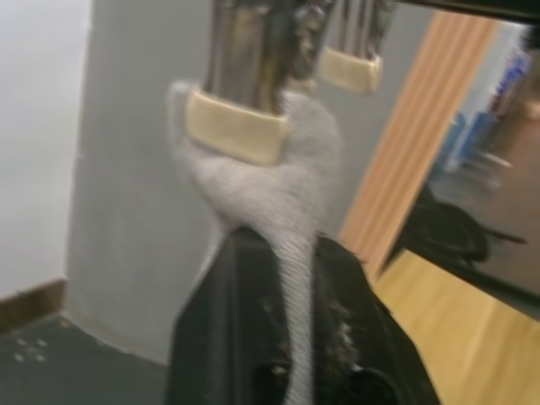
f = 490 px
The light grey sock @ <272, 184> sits 88 mm from the camera.
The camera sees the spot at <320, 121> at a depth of 100 mm.
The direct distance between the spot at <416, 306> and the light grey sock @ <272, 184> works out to 350 mm.
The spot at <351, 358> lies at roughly 65 mm from the camera.
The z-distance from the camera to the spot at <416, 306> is 405 mm.
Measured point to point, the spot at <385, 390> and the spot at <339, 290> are 16 mm apart.
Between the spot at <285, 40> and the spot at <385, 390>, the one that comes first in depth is the spot at <385, 390>.
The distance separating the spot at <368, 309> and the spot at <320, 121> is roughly 42 mm.
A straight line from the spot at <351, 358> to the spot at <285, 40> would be 55 mm long.
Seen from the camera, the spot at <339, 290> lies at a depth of 74 mm.
